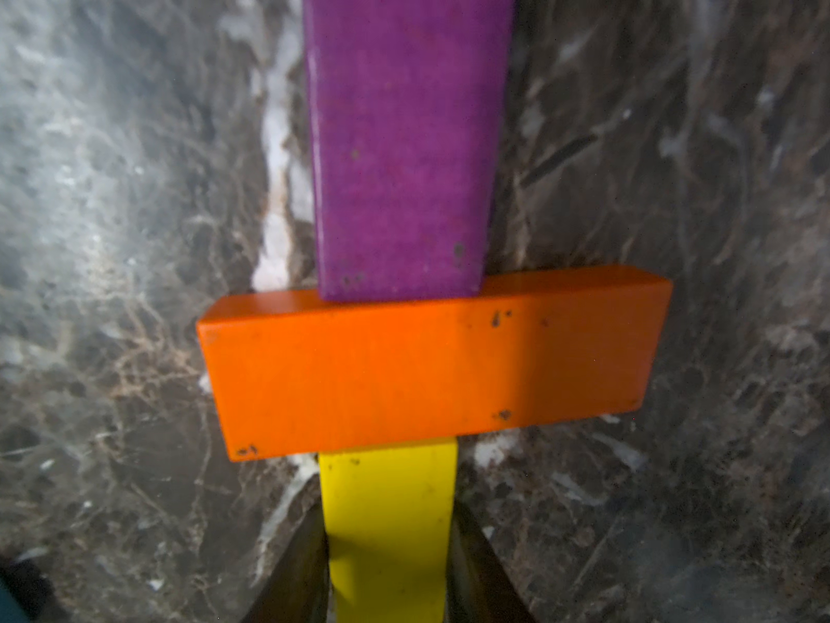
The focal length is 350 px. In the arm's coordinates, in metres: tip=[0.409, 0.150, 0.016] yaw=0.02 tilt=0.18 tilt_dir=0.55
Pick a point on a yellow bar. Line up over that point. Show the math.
Yellow bar: pixel (388, 528)
Going straight down, the gripper lands at: (384, 519)
Error right in the picture ≈ -0.001 m
Error up in the picture ≈ 0.010 m (measured in the arm's xy plane; from this camera angle, the point appears below the landing spot)
Picture right, in the arm's axes = (cos(yaw), sin(yaw)) = (cos(0.02), sin(0.02)) = (1.000, 0.020)
Picture up, in the arm's axes = (-sin(yaw), cos(yaw)) = (-0.020, 1.000)
Move = error right × picture right + error up × picture up = -0.001 × (1.000, 0.020) + 0.010 × (-0.020, 1.000) = (-0.001, 0.010) m
New position = tip + move = (0.409, 0.150) + (-0.001, 0.010) = (0.408, 0.160) m
Length of the move = √((-0.001)² + 0.010²) = 0.010 m
Lined up before moving (within 0.02 m)? 0.010 < 0.02, so yes
